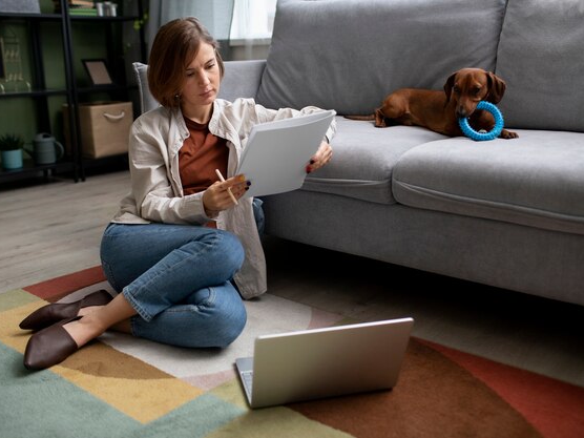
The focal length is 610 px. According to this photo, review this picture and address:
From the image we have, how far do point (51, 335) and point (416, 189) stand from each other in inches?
37.4

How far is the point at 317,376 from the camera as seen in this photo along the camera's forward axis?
3.93 feet

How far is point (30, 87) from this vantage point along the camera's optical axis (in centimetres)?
349

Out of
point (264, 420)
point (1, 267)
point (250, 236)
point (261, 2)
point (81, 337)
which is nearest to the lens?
point (264, 420)

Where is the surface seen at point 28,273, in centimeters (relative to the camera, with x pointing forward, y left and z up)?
(199, 86, -18)

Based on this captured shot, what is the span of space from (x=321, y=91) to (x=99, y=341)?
1.30 metres

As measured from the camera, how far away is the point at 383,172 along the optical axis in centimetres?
161

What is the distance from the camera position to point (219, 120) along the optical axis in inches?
63.9

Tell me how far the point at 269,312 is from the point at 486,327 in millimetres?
575

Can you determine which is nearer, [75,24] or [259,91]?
[259,91]

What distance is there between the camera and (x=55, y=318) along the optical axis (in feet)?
4.99

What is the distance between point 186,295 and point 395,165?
2.08 ft

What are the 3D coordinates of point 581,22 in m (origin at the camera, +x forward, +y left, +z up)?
(1.84, -0.86, 0.59)

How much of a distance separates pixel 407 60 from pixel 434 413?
1343 millimetres

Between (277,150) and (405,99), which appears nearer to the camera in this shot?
(277,150)

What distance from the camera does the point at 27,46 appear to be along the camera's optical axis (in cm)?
347

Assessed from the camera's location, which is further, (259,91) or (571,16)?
(259,91)

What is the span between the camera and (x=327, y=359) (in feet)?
3.85

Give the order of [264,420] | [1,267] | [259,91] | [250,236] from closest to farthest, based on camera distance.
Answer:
[264,420], [250,236], [1,267], [259,91]

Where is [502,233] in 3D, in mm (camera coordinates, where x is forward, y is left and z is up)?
(1467, -502, -35)

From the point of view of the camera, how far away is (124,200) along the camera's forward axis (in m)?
1.60

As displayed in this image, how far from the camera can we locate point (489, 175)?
1431 mm

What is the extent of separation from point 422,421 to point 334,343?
0.76ft
